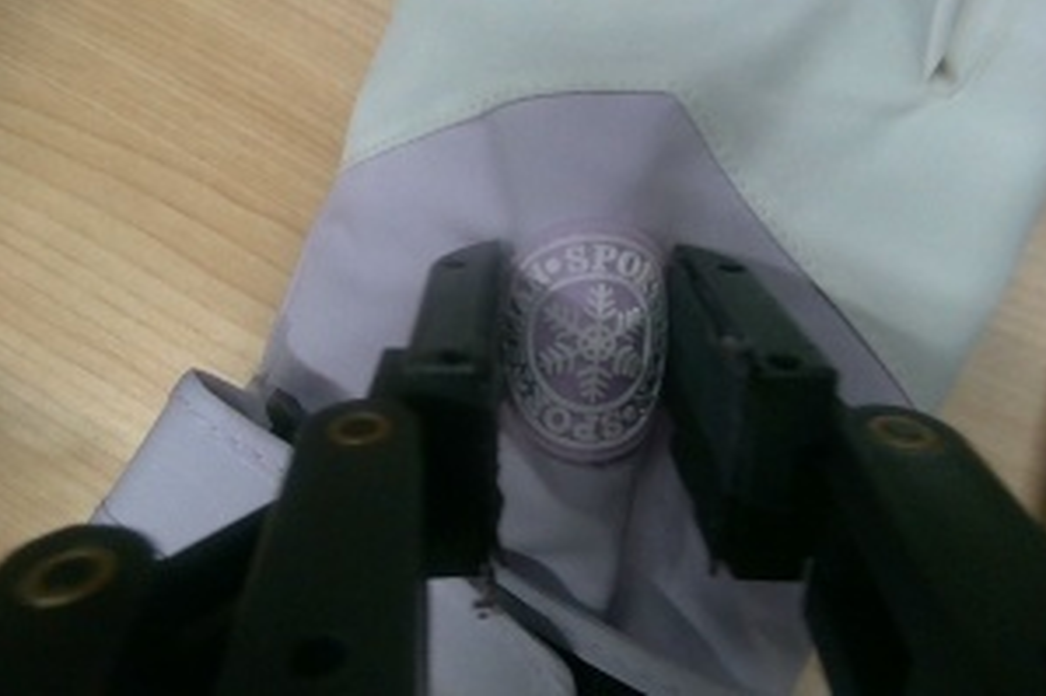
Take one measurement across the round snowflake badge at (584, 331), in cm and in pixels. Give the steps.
Physical size: about 3.1 cm
Edge pixels: (584, 236), (584, 459)
Size in pixels = 459 - 236 = 223 px
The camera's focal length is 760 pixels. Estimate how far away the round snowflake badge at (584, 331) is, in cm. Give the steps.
Distance from the camera = focal length * physical size / size in pixels = 760 * 3.1 / 223 = 10.6 cm
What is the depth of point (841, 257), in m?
0.120
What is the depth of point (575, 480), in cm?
10.0
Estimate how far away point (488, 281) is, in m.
0.097
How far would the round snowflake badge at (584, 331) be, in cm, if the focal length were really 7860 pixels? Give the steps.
Distance from the camera = focal length * physical size / size in pixels = 7860 * 3.1 / 223 = 109.3 cm
